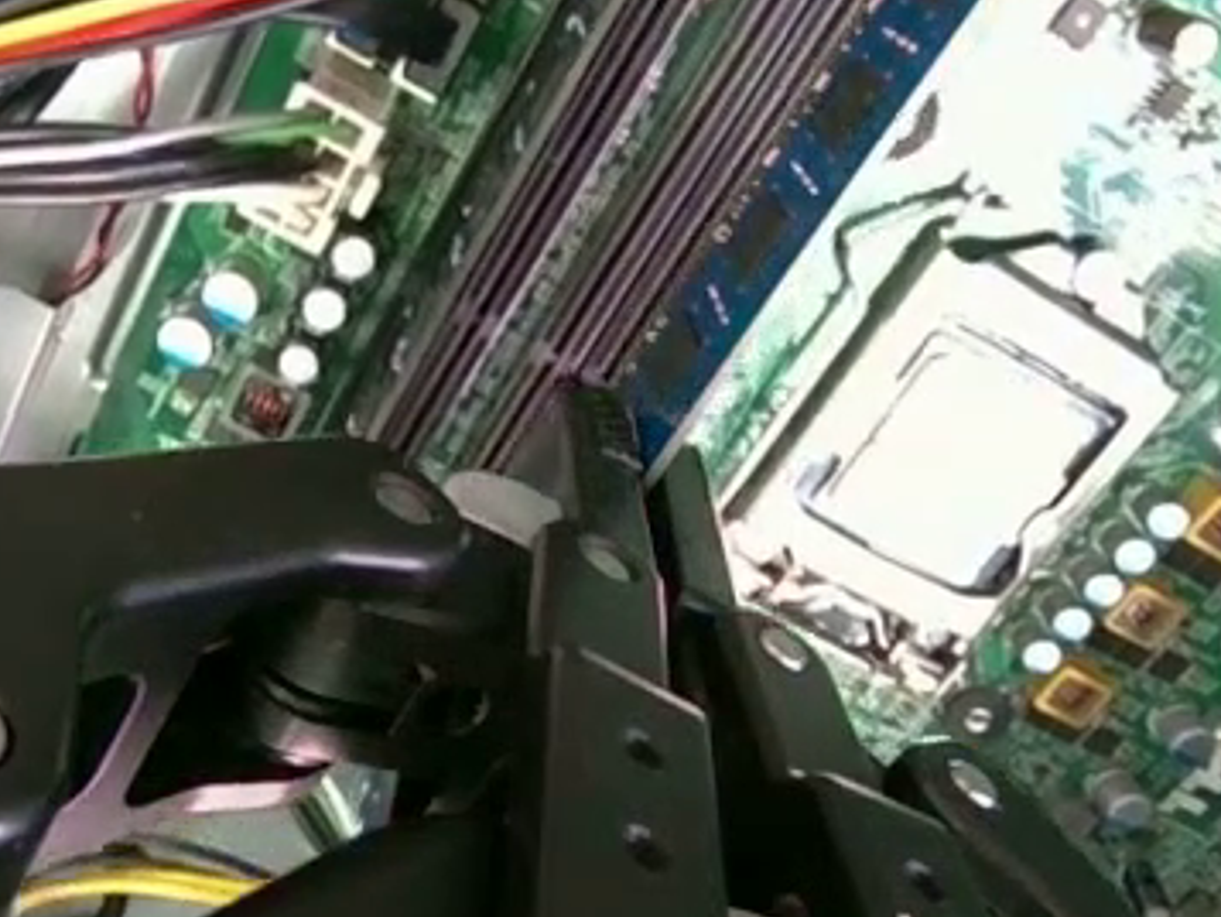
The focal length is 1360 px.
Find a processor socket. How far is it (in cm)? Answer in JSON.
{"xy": [979, 405], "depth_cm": 20.1}
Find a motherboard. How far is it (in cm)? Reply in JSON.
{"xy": [1072, 169], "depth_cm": 18.8}
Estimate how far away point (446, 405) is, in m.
0.200
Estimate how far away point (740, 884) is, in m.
0.109
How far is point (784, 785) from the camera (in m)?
0.107
